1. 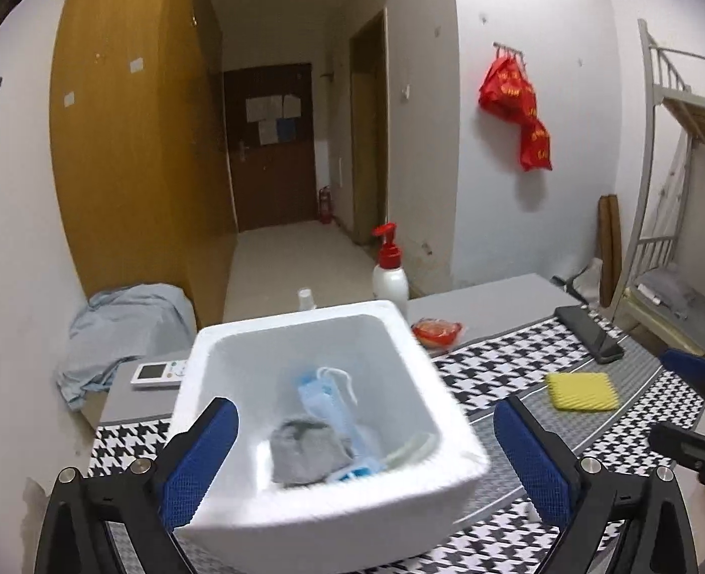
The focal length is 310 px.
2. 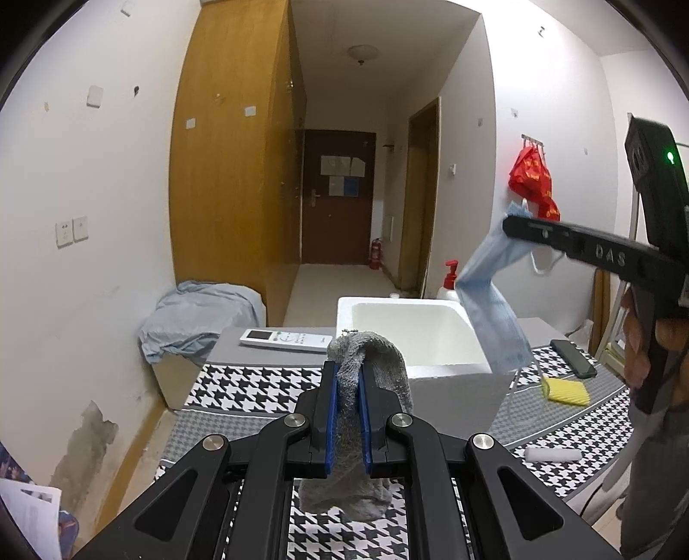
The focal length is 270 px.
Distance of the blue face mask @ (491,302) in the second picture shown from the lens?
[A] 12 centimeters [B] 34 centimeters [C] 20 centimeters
[C] 20 centimeters
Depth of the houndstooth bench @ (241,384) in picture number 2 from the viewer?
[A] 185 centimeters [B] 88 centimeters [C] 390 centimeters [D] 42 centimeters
[D] 42 centimeters
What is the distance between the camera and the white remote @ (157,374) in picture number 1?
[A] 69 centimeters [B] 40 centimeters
[B] 40 centimeters
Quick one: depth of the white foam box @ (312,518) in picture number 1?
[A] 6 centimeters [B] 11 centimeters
[B] 11 centimeters
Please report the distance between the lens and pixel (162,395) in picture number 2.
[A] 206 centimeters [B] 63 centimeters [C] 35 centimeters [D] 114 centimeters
[D] 114 centimeters
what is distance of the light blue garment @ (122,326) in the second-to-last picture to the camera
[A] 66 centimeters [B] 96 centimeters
[B] 96 centimeters
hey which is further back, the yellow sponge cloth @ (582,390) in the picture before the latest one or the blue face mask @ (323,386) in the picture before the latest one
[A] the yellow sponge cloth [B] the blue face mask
[A] the yellow sponge cloth
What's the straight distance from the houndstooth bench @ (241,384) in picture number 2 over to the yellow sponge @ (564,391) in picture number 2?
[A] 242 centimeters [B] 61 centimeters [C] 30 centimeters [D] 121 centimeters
[B] 61 centimeters
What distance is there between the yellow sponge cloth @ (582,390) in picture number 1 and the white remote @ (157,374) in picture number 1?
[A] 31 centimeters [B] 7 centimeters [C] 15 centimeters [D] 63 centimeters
[D] 63 centimeters
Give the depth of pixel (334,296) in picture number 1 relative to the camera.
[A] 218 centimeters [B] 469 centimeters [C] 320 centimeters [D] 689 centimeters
[A] 218 centimeters
